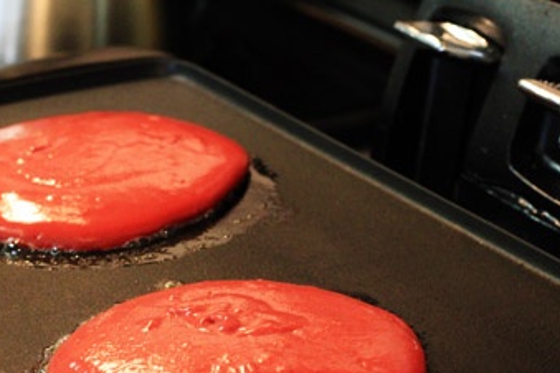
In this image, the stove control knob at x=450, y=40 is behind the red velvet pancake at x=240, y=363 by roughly 114 millimeters.
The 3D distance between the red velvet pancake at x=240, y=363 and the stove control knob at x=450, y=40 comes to 191 millimeters.
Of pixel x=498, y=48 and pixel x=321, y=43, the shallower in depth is pixel x=498, y=48.
